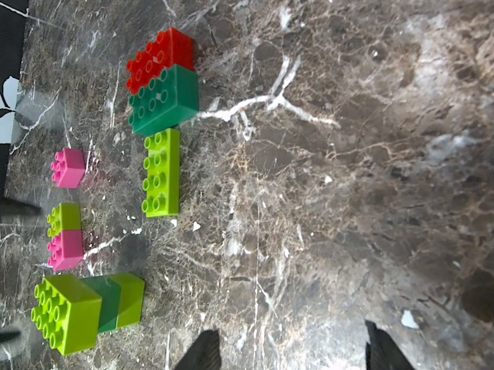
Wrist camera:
lateral correction for the green toy block at x=166, y=103 = 9.4 centimeters to the left
lateral correction for the pink brick at x=69, y=165 = 25.6 centimeters to the left
vertical error from the gripper axis to the green toy block at x=166, y=103, wrist view = 3.3 centimeters up
remaining end effector advance to the pink brick at x=69, y=165 = 24.2 centimeters
